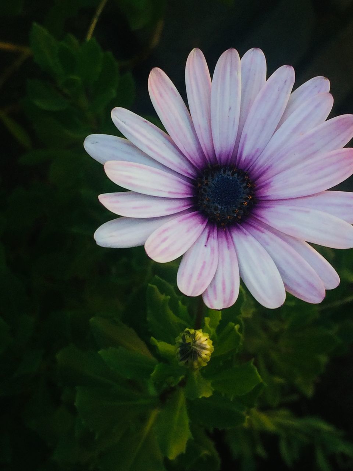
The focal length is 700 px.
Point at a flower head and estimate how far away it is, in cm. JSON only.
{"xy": [194, 348], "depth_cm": 15.8}
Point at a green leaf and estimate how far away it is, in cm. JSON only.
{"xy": [109, 408], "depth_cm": 19.5}
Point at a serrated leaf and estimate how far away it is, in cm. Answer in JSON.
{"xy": [173, 425], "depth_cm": 17.7}
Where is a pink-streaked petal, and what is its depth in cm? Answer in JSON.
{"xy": [226, 104], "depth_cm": 16.1}
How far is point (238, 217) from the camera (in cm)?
17.5
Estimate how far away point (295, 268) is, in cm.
15.1
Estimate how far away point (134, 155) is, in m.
0.160
